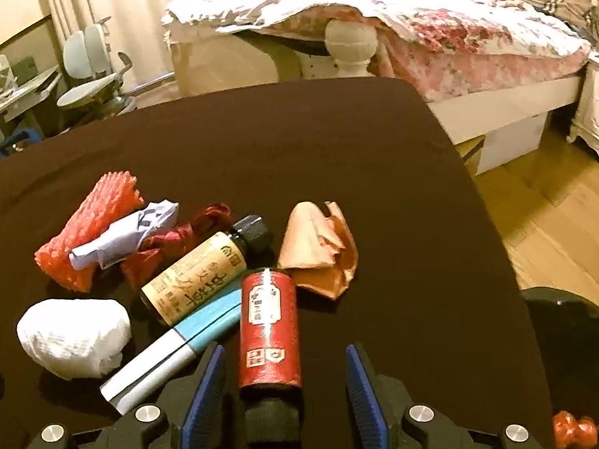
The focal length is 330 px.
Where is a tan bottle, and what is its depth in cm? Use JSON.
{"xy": [200, 280], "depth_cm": 14.7}
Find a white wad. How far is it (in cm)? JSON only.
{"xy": [74, 331], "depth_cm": 12.0}
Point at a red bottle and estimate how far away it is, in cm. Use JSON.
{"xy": [270, 331], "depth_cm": 11.3}
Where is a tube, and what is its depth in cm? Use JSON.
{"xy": [179, 352], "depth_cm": 13.3}
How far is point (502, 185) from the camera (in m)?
1.05
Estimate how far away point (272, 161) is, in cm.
23.2
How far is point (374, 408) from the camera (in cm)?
7.9
